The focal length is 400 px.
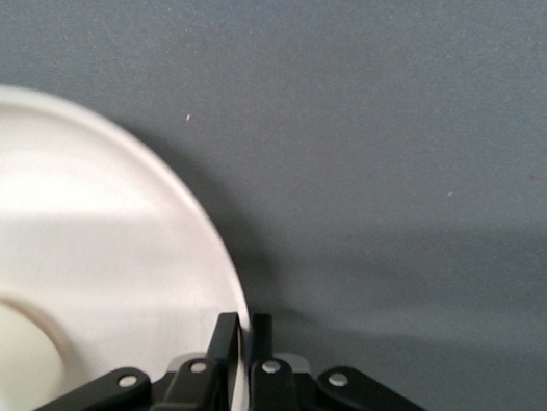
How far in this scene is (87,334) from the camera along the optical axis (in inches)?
7.29

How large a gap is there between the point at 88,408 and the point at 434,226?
13.4 centimetres

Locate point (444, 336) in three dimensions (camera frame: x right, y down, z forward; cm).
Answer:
(7.2, 5.5, 17.0)

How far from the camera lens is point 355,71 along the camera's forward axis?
0.155 meters

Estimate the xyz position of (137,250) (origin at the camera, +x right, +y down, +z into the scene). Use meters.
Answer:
(-0.060, 0.020, 0.175)

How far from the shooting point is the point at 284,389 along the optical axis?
109mm

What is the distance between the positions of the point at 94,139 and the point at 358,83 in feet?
0.355

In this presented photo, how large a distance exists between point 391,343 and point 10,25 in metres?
0.209

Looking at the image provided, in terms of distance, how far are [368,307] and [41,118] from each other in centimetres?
15.6

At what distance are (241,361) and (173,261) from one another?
51mm

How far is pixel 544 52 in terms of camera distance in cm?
14.7

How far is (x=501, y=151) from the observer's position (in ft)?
0.508

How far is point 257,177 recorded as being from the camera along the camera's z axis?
165 mm

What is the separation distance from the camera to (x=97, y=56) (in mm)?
162

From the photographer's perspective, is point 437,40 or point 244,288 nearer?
point 437,40

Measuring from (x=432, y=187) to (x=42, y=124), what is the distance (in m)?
0.159

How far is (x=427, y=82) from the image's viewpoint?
0.502 ft

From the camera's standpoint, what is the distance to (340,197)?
164 millimetres

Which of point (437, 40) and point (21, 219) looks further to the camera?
point (21, 219)

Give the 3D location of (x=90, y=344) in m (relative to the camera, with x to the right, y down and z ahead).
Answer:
(-0.086, 0.065, 0.186)
